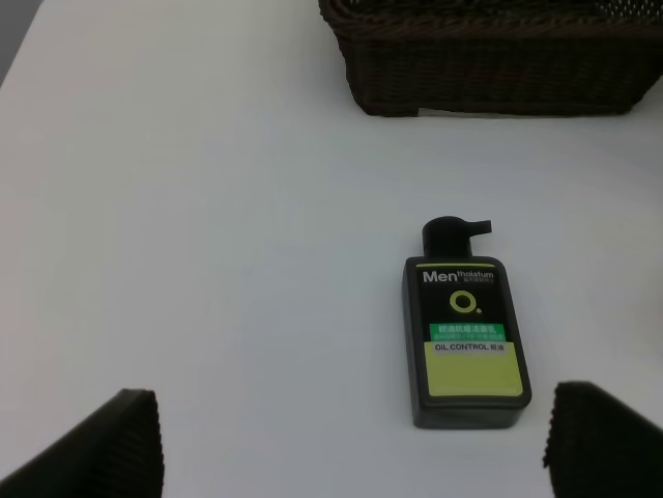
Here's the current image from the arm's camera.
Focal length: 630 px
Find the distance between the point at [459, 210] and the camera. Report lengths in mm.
483 millimeters.
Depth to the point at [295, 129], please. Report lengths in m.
0.534 meters.
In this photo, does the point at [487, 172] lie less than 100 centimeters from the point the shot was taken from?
Yes.
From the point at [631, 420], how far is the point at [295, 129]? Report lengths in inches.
18.1 inches.
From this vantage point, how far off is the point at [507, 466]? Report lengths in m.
0.372 meters.
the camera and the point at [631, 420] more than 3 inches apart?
Yes.
